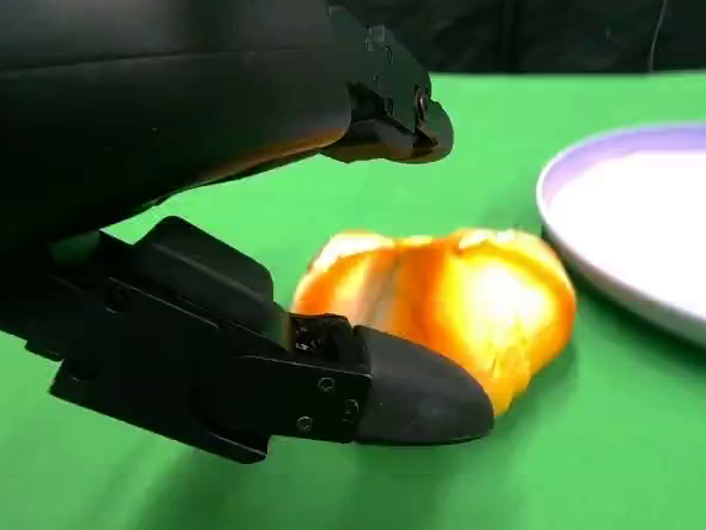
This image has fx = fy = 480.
**What's the depth of pixel column 604, row 402 in this frame? I need it in meters.**
0.154 m

**I want to know how far pixel column 0, row 291 is from the camera. I need it in meters.**
0.073 m

**I'd like to know which is nearer the camera: pixel column 150, row 313 or pixel column 55, row 403.**
pixel column 150, row 313

**What's the depth to pixel column 554, row 527? I need it in meters.**
0.124 m

